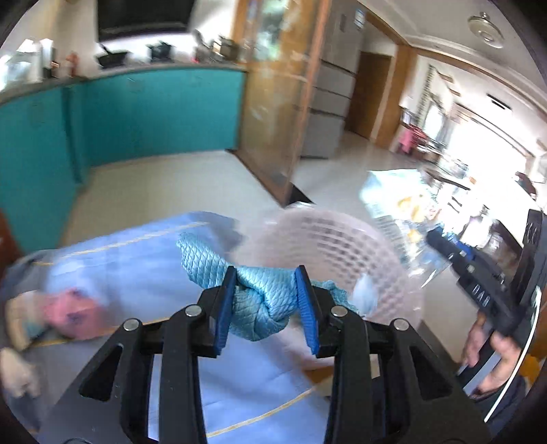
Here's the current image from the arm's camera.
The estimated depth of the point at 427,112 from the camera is 3198 mm.
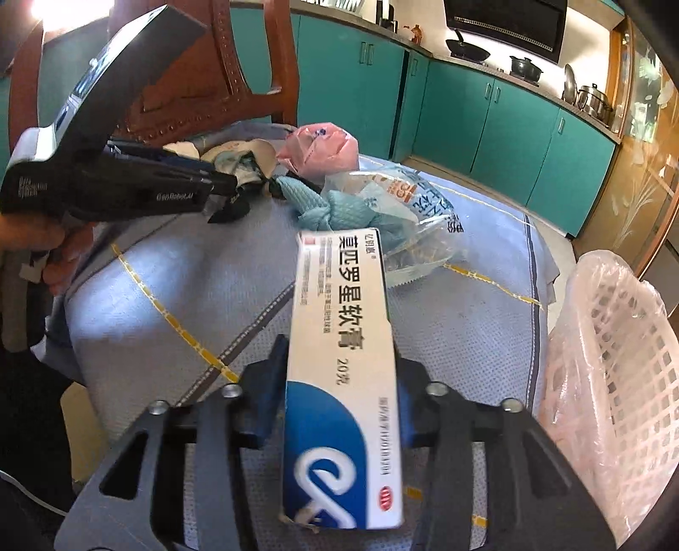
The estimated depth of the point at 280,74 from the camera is 306 mm.
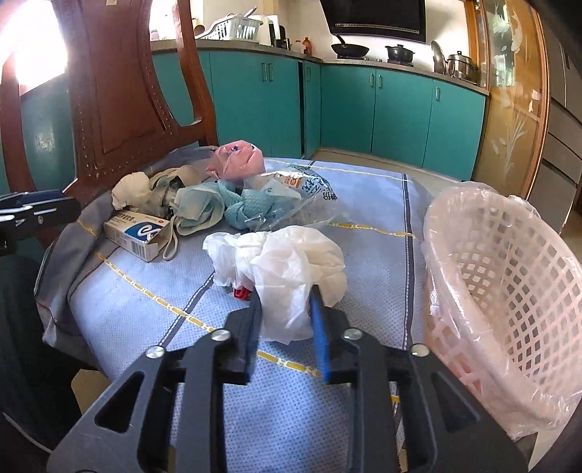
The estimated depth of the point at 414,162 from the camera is 1416 mm.
